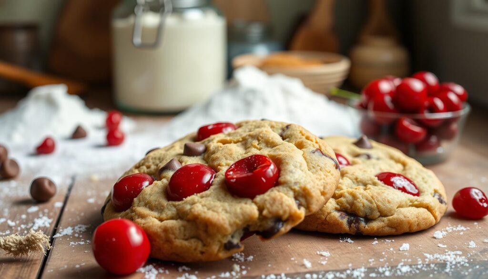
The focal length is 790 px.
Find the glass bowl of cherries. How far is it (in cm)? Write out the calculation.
Position in the image: (414, 114)
Edge pixels: (351, 102), (463, 124)
Size in pixels = √((463 - 351)² + (124 - 102)²) = 114 px
Actual size ≈ 7.0 cm
Depth = focal length × actual size / size in pixels = 790 × 7.0 / 114 = 48.5 cm
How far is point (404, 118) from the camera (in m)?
0.481
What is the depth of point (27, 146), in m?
0.540
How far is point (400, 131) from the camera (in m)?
0.483
